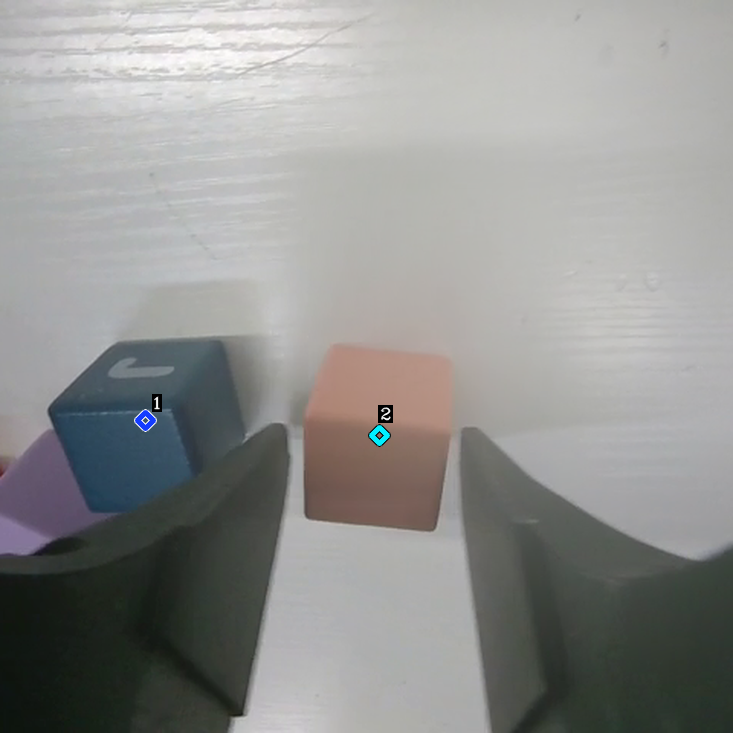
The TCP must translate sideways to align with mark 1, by 0.045 m left.
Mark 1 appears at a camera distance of 0.121 m.
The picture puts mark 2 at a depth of 0.118 m.
